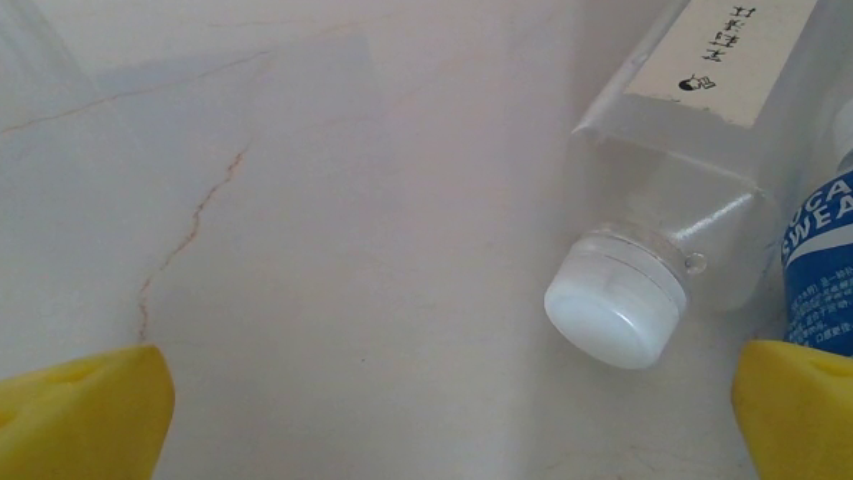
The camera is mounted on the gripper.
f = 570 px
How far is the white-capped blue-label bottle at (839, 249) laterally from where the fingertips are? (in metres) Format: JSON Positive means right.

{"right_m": 0.086}

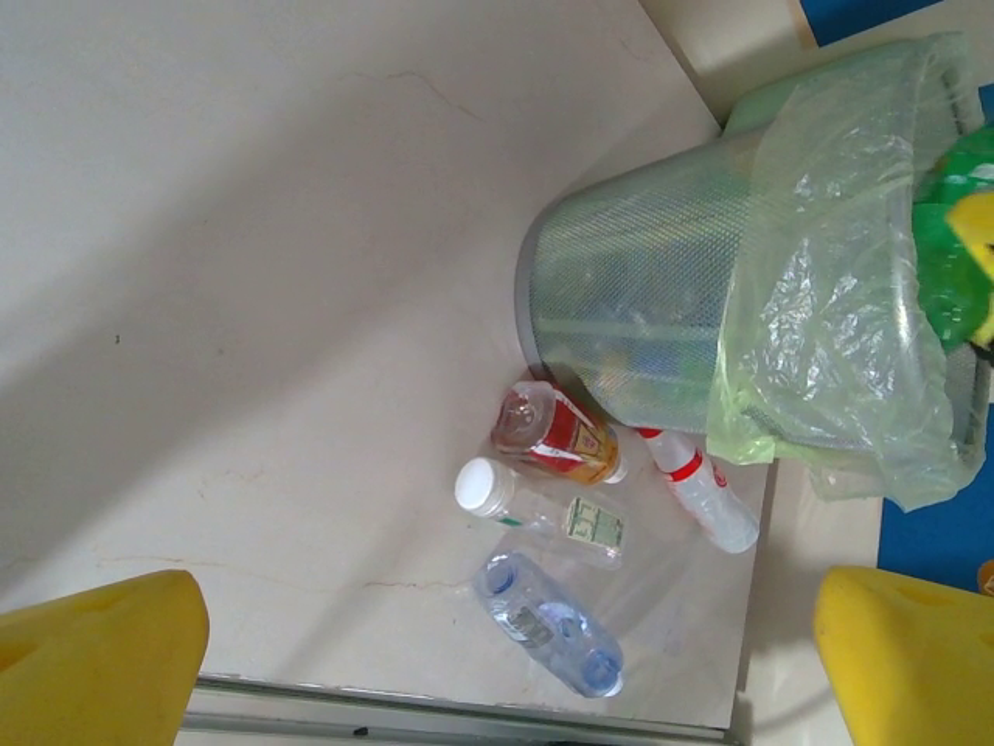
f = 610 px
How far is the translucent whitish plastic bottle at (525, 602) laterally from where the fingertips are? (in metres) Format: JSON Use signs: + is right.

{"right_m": 0.016}

